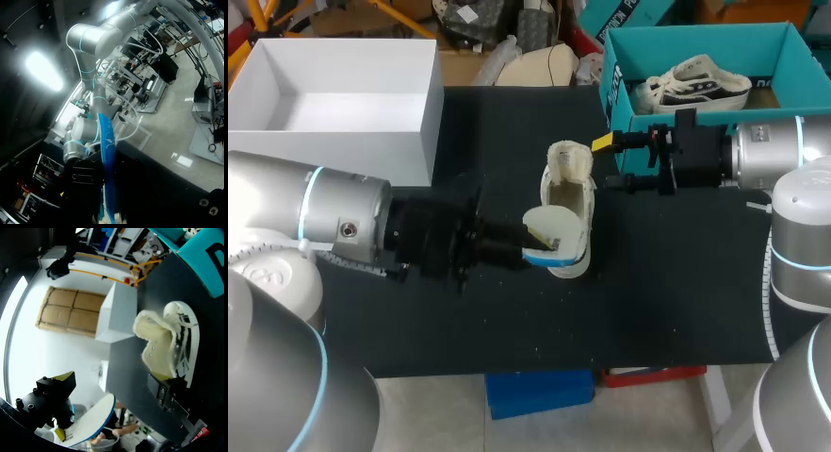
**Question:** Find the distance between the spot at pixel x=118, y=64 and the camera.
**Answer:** From where the picture was taken, the spot at pixel x=118, y=64 is about 176 centimeters away.

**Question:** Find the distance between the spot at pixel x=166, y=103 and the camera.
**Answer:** From where the picture was taken, the spot at pixel x=166, y=103 is about 158 centimeters away.

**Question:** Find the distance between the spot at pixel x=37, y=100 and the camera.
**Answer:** From where the picture was taken, the spot at pixel x=37, y=100 is about 325 centimeters away.

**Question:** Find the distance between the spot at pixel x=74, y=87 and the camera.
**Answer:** From where the picture was taken, the spot at pixel x=74, y=87 is about 561 centimeters away.

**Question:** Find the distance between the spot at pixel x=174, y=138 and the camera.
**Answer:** From where the picture was taken, the spot at pixel x=174, y=138 is about 103 centimeters away.

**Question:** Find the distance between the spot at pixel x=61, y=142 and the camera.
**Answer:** From where the picture was taken, the spot at pixel x=61, y=142 is about 180 centimeters away.

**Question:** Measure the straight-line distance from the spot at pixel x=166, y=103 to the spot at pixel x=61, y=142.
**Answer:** Straight-line distance, the spot at pixel x=166, y=103 to the spot at pixel x=61, y=142: 220 centimeters.

